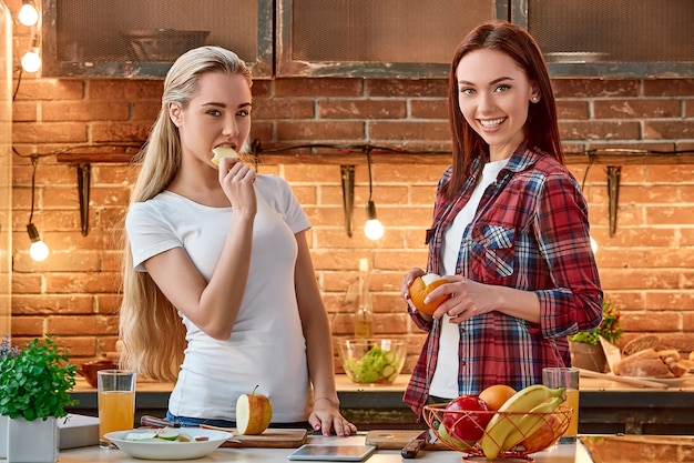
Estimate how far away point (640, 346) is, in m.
4.318
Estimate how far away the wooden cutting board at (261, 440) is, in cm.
268.3
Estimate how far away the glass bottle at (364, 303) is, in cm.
436.8
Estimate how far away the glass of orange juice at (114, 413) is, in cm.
271.2
